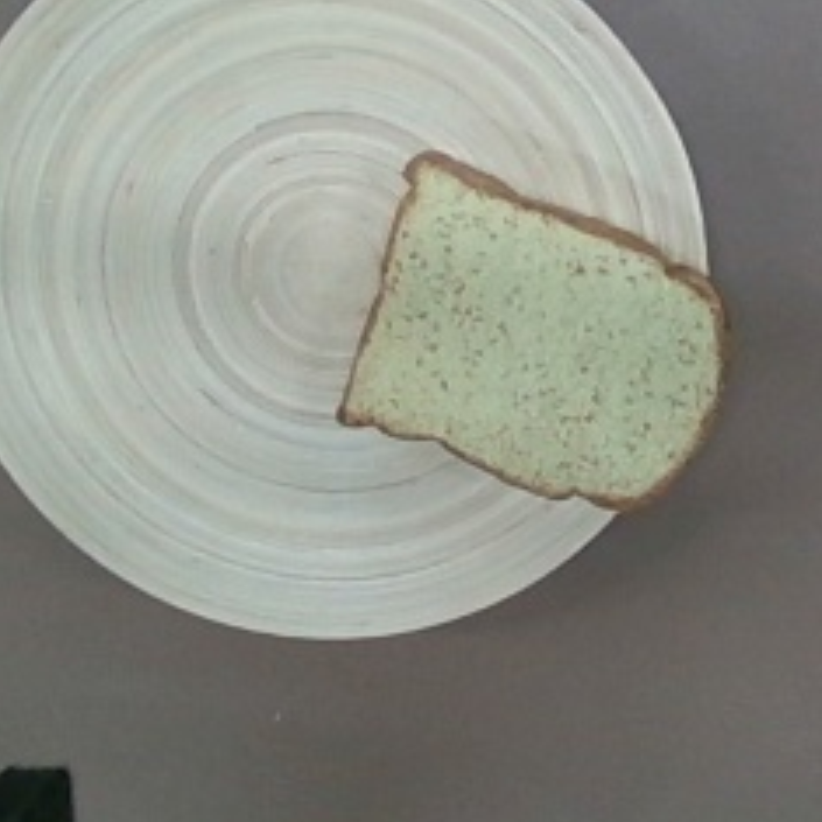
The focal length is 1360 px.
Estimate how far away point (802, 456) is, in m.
0.591
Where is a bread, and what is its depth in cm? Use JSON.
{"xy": [536, 344], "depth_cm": 53.0}
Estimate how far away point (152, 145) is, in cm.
53.5
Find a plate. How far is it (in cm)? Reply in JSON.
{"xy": [180, 152], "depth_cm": 53.8}
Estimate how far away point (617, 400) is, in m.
0.526
